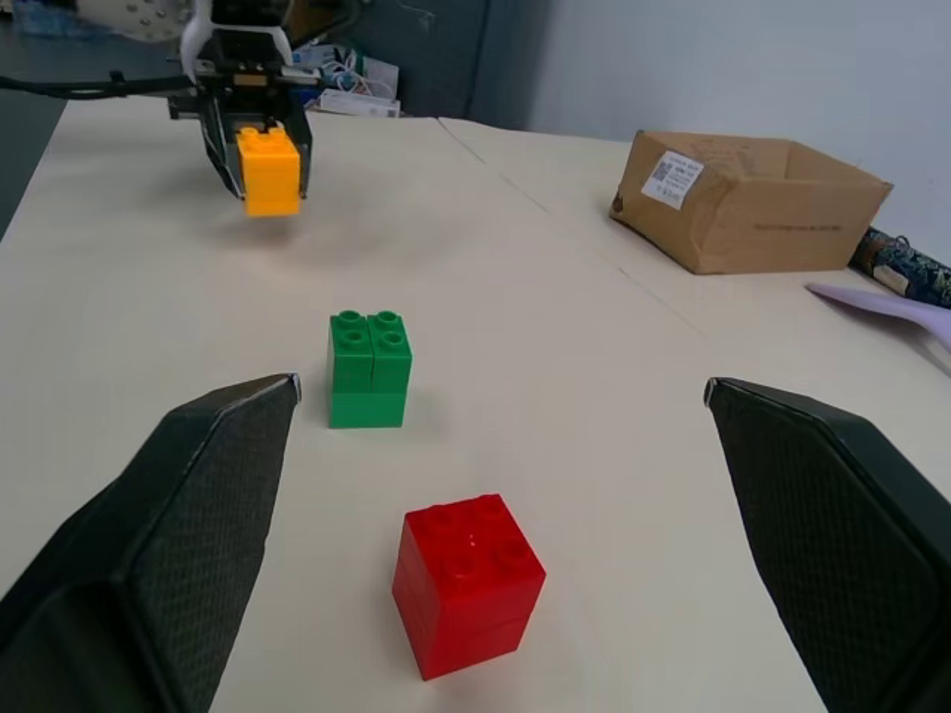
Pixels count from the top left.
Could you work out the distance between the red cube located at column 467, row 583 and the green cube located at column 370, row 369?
10.7 centimeters.
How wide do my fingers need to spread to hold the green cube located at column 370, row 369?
3.1 centimeters.
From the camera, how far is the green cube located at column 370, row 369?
23.7 centimeters.
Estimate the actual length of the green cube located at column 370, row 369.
4.8 centimeters.
